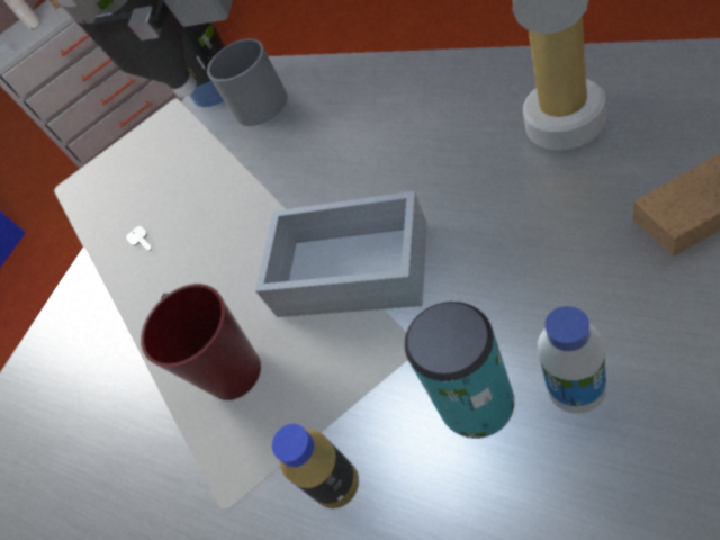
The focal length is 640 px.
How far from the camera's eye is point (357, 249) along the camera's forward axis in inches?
27.79

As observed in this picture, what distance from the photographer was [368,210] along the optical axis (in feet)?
2.23

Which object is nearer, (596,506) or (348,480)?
(596,506)

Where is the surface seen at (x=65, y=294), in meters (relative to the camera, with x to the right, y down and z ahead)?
(-0.386, 0.032, 0.827)

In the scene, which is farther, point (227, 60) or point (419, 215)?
point (227, 60)

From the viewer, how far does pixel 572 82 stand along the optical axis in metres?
0.64

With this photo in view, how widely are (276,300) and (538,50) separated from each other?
35.4 cm

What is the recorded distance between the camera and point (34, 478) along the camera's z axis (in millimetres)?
673

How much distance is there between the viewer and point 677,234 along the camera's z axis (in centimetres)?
56.7

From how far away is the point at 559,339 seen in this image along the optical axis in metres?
0.46

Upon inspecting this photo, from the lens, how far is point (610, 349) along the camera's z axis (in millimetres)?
557

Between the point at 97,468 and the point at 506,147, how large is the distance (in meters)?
0.56

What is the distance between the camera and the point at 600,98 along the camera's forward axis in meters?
0.67

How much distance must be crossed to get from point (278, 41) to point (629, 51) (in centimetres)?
217.0

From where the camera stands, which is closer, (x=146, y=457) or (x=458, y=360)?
(x=458, y=360)

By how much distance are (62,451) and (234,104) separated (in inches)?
19.19

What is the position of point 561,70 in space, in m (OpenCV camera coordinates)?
(0.194, -0.192, 0.629)

